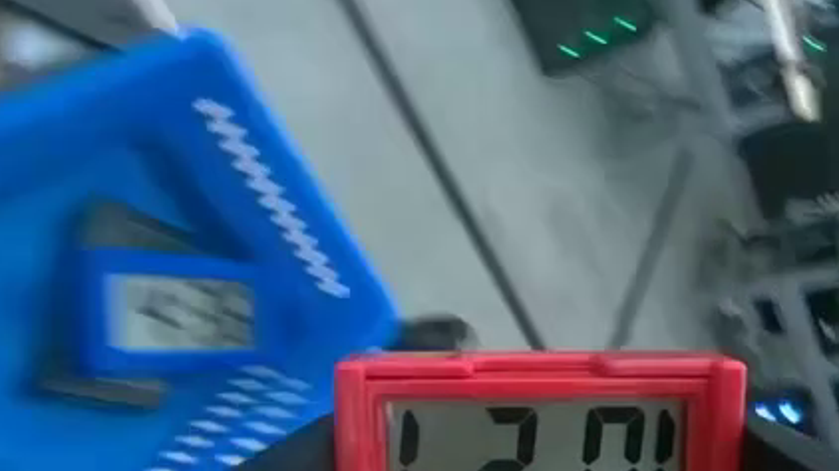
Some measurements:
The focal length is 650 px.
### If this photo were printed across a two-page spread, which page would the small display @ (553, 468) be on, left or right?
right

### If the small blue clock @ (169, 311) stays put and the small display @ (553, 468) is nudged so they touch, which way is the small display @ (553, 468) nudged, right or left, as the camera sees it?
left

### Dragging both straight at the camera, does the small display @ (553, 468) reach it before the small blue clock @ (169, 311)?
yes

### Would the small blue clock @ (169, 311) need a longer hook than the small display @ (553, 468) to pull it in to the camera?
yes

